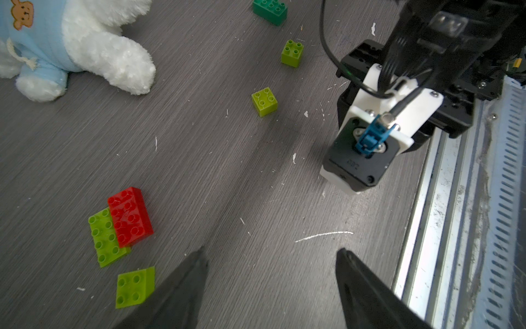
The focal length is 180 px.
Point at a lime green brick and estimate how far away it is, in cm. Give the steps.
Location: (110, 252)
Endpoints: (92, 215), (116, 260)
Size in the image = sqrt((116 - 92)^2 + (260 - 215)^2) = 51 px
Physical size ≈ 6.4 cm
Depth = focal length * physical size / size in the image = 180 * 6.4 / 51 = 22.6 cm
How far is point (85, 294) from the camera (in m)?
0.22
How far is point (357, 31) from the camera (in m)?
0.36
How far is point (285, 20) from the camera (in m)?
0.37
